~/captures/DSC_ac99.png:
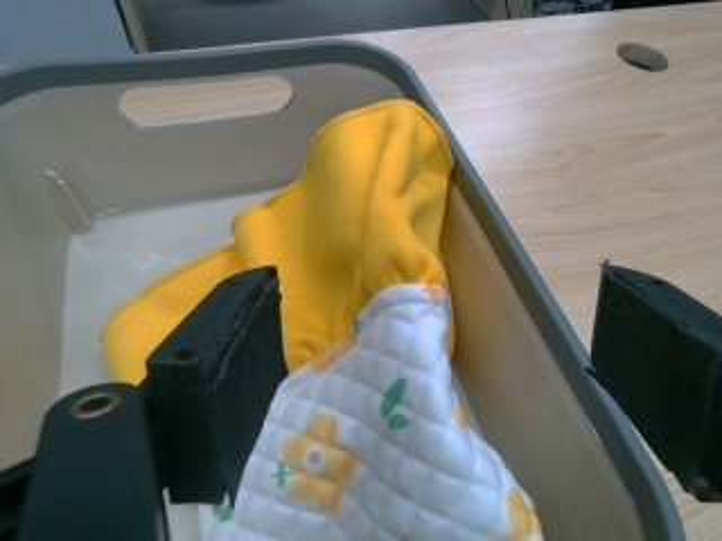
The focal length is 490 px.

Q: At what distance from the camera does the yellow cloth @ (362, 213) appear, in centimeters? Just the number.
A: 16.7
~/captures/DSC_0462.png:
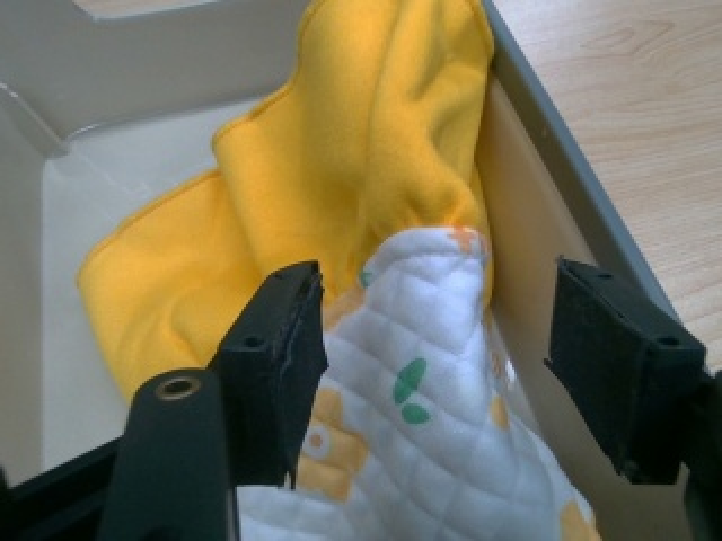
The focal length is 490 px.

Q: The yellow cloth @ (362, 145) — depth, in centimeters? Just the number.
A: 12.2
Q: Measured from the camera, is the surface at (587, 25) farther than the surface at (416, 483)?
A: Yes.
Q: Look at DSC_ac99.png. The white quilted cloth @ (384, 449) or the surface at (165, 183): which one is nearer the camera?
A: white quilted cloth @ (384, 449)
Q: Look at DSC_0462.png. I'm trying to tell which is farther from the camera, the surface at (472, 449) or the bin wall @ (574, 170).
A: bin wall @ (574, 170)
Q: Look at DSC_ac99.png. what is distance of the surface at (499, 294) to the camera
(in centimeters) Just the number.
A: 18.2
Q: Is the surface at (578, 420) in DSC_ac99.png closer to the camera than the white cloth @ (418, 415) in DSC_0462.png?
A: No.
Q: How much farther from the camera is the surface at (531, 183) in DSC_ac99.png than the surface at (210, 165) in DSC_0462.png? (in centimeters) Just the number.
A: 9.1
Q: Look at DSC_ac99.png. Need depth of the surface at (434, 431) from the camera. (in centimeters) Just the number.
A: 13.5
